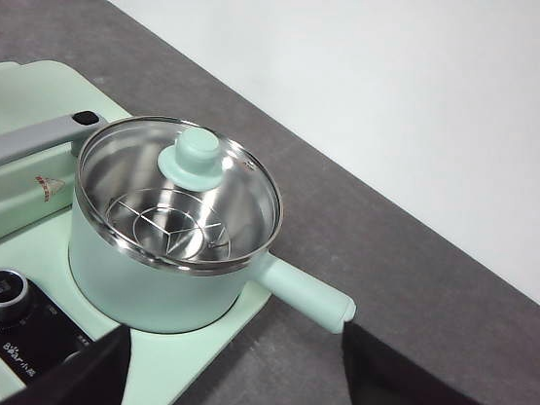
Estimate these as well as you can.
Q: Teleop here — fingers closer to the steel steaming rack seen at (172, 229) or the steamer seen at (142, 286)?
A: the steamer
